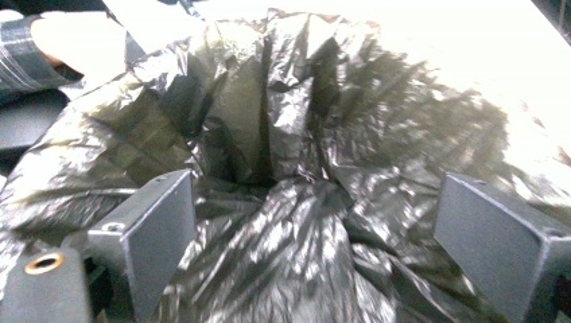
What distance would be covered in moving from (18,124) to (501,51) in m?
0.630

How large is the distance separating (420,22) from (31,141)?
20.92 inches

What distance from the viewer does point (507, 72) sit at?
390mm

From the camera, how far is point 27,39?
308 mm

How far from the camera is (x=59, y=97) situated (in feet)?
1.189

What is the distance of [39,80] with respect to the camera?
333 millimetres

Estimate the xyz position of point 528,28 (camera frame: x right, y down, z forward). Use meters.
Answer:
(0.355, -0.193, 0.424)

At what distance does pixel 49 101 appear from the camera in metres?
0.359

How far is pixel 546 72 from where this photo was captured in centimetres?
39.0

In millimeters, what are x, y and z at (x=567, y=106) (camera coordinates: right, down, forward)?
(356, -69, 367)

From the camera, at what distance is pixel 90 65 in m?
0.305

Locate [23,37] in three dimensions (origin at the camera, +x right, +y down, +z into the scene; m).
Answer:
(-0.276, -0.132, 0.308)

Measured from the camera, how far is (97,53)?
30.0 centimetres

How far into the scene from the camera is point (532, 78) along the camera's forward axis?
386mm
